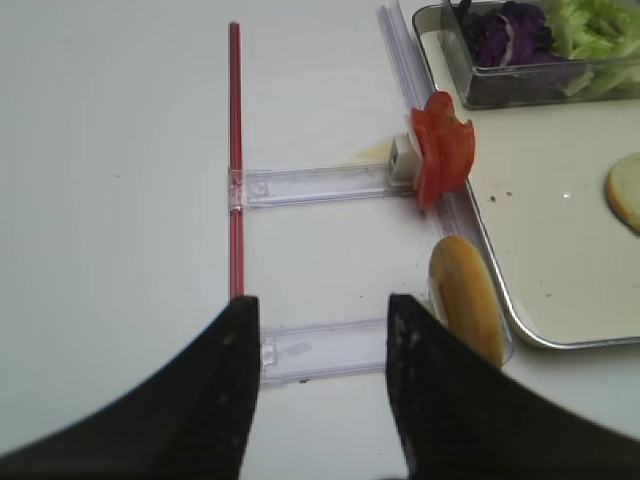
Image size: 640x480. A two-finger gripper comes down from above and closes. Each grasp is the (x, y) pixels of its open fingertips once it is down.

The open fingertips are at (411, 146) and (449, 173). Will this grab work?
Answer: No

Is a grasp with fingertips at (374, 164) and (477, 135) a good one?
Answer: Yes

